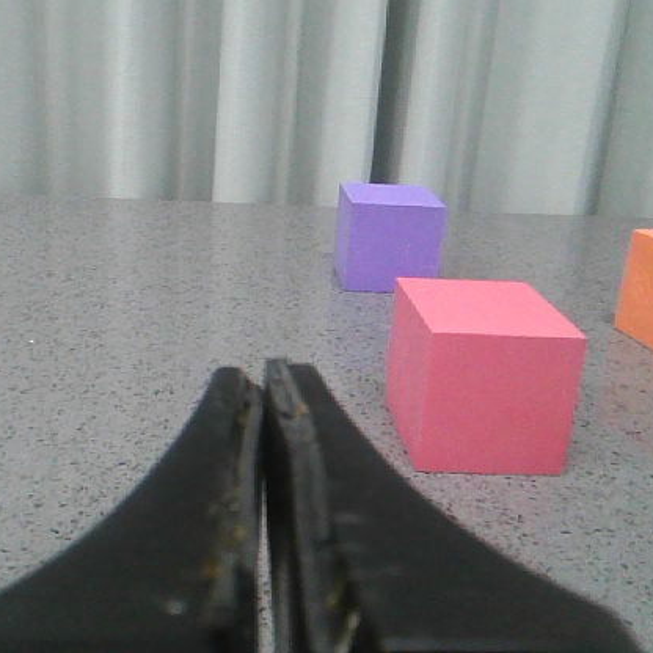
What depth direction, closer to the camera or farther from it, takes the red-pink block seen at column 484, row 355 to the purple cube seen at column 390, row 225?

Farther.

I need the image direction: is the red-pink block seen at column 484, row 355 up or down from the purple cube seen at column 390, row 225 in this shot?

Down.

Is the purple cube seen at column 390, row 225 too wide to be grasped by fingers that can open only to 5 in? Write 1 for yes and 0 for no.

0

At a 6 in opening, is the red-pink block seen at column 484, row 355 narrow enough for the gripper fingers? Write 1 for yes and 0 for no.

1

